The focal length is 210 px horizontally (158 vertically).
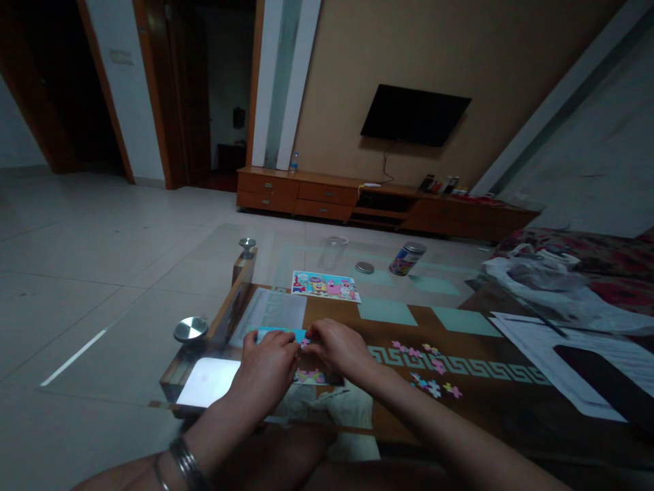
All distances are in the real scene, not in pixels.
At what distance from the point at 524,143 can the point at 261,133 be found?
6.518ft

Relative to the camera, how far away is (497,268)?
778mm

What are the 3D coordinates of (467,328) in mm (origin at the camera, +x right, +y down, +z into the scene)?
(285, 229, 505)

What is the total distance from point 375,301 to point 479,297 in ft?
1.729

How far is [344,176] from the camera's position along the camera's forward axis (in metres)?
1.955

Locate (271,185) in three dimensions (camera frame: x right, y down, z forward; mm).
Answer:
(-432, -614, 1580)

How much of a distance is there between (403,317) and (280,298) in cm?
49.0

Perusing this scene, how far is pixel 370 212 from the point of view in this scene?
1821mm

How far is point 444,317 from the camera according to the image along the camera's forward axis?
1.719 ft

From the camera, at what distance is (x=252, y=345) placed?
292 mm

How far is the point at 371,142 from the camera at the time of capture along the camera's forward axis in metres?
1.822

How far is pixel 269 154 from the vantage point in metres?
1.714

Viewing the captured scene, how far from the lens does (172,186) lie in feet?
6.236

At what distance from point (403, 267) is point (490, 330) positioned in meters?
0.235

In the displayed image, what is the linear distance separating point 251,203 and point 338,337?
162.7cm

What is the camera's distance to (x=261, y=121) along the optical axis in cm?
154.8

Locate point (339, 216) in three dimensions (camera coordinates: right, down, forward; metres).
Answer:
(0.094, -0.322, 1.804)

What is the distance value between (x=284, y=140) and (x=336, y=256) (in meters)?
1.641
